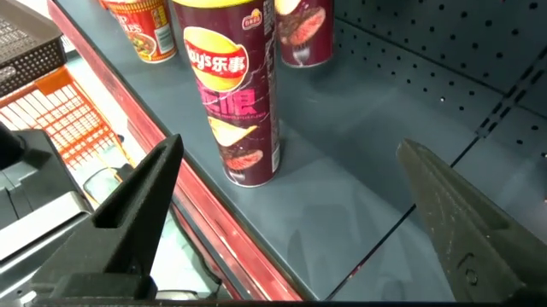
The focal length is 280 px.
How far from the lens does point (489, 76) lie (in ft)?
1.014

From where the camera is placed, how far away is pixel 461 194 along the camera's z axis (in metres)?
0.086

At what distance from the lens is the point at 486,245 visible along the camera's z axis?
0.235ft

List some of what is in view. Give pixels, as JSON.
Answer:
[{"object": "orange cart", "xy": [59, 119]}]

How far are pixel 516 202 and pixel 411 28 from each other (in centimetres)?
23.0

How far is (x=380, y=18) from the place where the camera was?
0.369 m

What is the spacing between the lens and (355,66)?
1.404 ft

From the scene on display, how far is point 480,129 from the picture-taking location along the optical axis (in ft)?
1.115

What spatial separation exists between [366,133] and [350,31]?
0.173 m

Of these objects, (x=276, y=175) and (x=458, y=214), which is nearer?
(x=458, y=214)

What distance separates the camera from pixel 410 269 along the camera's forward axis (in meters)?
0.254

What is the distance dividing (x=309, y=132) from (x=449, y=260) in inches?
10.87

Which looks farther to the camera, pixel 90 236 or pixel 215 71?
pixel 215 71

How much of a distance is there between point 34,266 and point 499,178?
59.9cm

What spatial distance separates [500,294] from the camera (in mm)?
67

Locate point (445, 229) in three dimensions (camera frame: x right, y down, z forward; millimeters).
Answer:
(56, 25, 89)

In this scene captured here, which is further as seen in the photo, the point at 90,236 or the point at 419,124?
the point at 419,124

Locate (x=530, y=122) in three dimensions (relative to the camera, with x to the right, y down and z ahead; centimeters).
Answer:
(28.1, -3.3, 30.1)
